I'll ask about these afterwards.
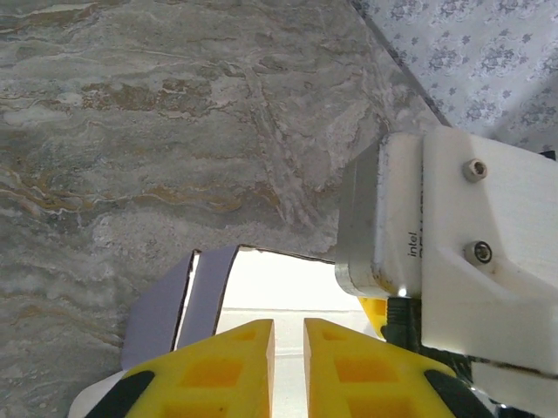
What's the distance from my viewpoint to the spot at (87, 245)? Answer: 240mm
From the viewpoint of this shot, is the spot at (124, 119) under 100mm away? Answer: no
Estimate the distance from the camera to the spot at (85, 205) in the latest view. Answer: 249mm
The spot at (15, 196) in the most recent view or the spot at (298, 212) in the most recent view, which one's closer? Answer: the spot at (15, 196) in the most recent view
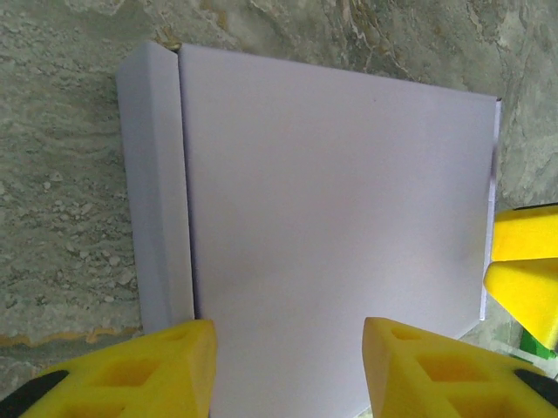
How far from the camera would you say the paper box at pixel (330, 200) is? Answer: 119mm
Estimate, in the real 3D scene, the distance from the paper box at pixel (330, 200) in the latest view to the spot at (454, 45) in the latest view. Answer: 190mm
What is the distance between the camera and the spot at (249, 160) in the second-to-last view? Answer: 342mm
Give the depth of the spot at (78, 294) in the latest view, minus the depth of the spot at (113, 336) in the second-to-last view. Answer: -118mm
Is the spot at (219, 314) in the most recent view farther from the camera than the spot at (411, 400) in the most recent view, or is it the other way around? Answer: the spot at (219, 314) in the most recent view
